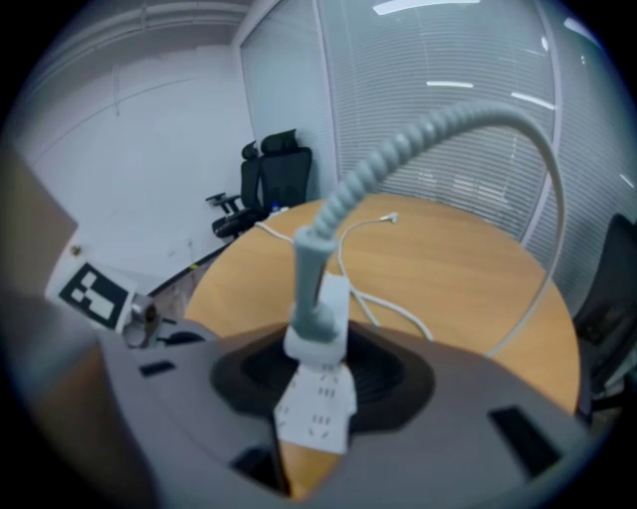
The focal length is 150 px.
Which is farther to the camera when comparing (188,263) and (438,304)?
(188,263)

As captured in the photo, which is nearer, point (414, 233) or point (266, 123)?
point (414, 233)

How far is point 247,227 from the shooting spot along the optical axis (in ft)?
4.58

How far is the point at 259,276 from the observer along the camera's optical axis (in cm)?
31.2

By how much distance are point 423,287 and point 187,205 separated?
2052 millimetres

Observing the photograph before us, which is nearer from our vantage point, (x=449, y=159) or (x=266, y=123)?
(x=449, y=159)

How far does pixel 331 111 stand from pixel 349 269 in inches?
37.08

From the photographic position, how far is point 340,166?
2.907ft

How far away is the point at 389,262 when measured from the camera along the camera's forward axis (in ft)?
1.01

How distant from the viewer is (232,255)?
39.1cm

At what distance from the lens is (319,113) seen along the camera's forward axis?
756mm

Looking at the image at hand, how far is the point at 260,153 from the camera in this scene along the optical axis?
4.370ft

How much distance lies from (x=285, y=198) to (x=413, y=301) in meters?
1.11

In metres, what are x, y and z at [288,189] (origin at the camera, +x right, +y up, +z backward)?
(-0.262, 0.465, -1.074)

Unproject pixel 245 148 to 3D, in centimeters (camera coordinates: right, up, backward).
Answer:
(-81.7, 108.0, -130.1)

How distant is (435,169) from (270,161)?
3.726ft

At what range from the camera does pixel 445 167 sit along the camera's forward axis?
0.49m
